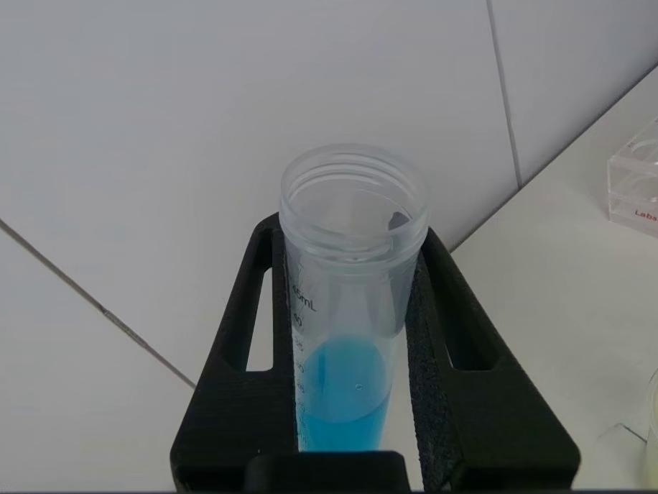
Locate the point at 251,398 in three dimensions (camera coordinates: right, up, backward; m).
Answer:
(-0.013, -0.024, -0.074)

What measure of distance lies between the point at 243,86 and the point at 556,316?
327 mm

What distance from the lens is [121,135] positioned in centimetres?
27.5

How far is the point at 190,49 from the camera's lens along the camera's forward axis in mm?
277

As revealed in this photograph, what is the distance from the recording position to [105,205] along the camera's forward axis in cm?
28.8

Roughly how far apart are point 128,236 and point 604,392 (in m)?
0.367

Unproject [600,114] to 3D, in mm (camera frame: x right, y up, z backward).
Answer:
(319, 156, -557)

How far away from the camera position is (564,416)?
0.366 meters

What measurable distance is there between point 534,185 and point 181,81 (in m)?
0.391

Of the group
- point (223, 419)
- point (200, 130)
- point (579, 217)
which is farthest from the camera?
point (579, 217)

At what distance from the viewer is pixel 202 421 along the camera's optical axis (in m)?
0.069

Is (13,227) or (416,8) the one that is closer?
(13,227)

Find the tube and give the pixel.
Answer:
(353, 303)

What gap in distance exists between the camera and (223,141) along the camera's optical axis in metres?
0.315

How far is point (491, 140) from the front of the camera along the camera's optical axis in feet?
1.557

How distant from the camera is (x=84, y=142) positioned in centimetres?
26.5

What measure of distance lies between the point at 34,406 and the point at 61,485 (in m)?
0.087

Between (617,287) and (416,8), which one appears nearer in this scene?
(416,8)
